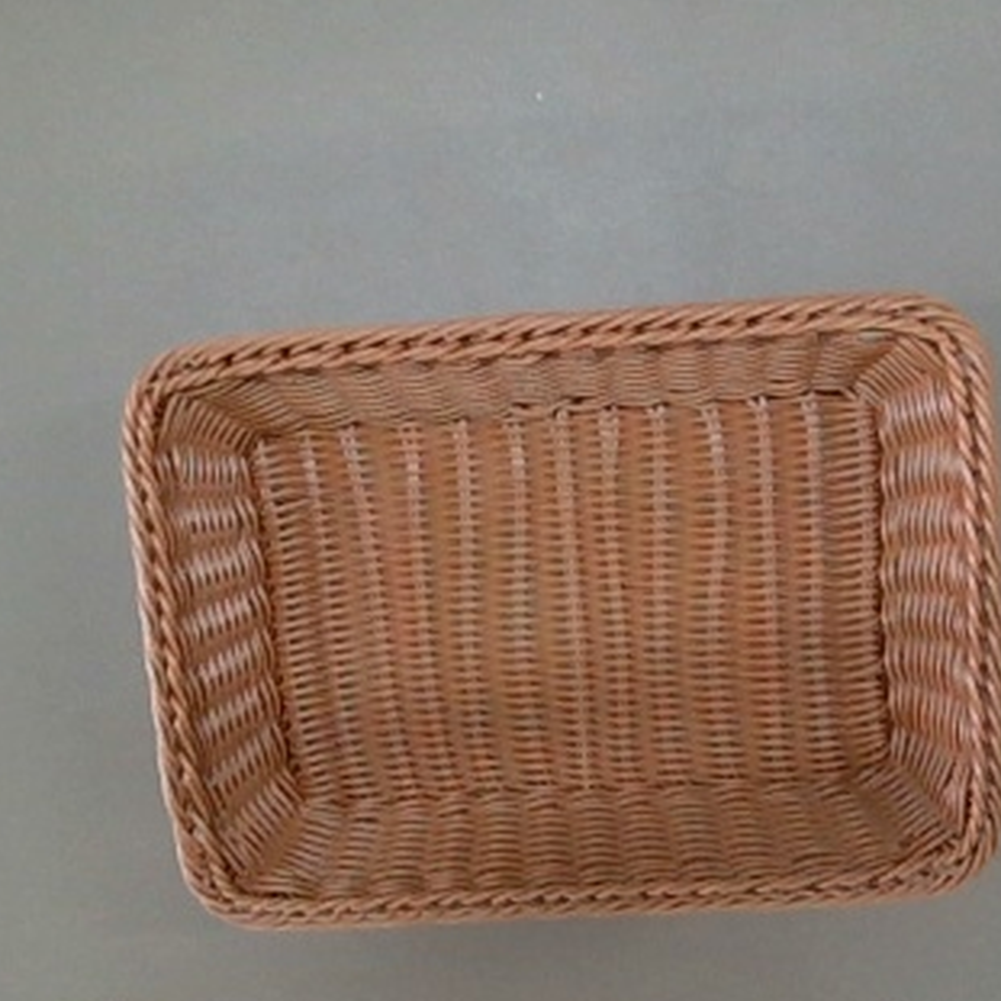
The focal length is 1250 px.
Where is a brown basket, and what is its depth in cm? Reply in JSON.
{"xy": [548, 609], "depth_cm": 55.5}
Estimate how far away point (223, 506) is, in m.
0.53
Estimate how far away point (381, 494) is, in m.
0.55
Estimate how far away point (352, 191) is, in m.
0.53
